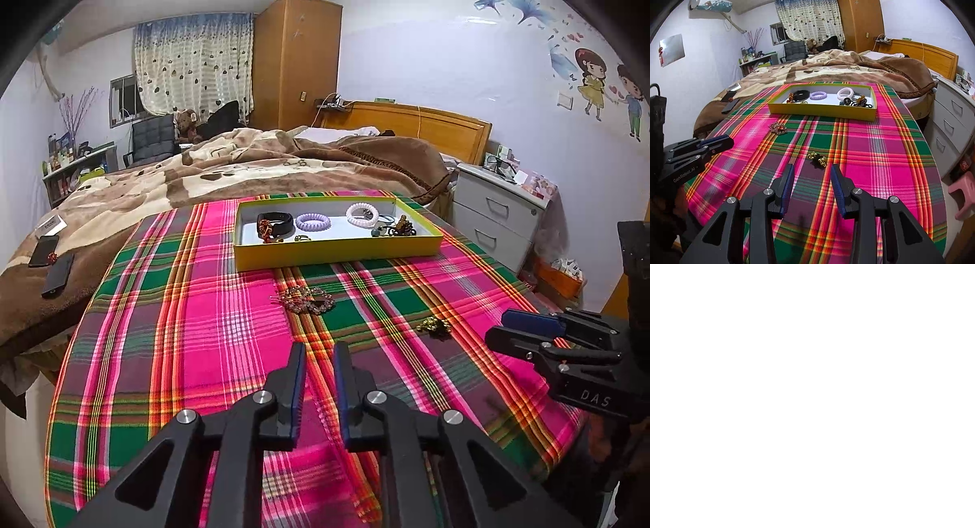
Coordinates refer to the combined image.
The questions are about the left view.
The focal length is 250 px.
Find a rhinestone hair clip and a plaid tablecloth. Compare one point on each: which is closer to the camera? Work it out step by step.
Rhinestone hair clip: at (307, 299), depth ≈ 24.7 cm
Plaid tablecloth: at (195, 332), depth ≈ 20.3 cm
Comparison: 20.3 < 24.7
Closer to the camera: plaid tablecloth
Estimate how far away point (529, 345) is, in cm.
11.8
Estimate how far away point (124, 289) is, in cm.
23.5
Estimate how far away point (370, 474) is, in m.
0.12
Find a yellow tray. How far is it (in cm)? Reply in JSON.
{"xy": [336, 252], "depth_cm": 29.6}
